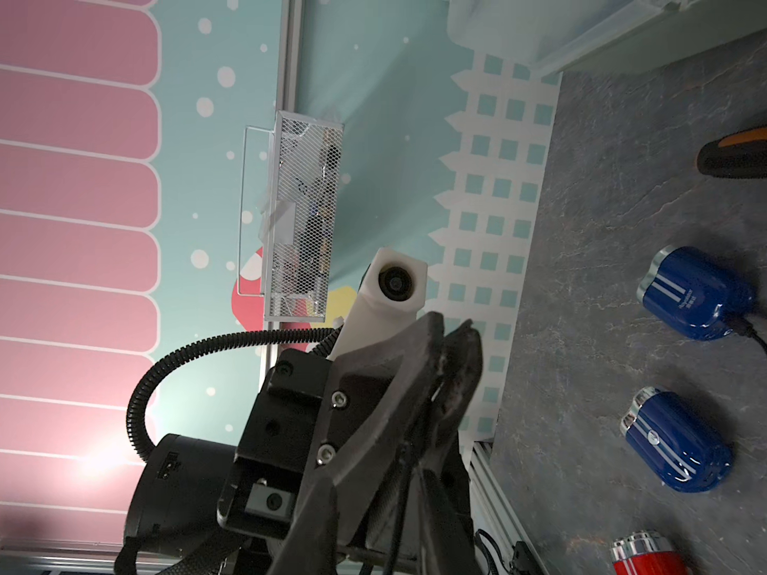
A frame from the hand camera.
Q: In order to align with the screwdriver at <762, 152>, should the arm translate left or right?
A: Right
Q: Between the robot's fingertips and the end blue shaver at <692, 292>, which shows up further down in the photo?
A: The robot's fingertips
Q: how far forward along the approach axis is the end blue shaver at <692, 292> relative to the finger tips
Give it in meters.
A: 0.18 meters
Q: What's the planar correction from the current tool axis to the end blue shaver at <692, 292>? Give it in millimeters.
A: Right: 237 millimeters / down: 22 millimeters
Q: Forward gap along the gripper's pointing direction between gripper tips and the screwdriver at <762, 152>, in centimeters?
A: 19 centimeters
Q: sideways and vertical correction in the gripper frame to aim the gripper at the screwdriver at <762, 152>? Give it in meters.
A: Right: 0.25 meters / up: 0.07 meters
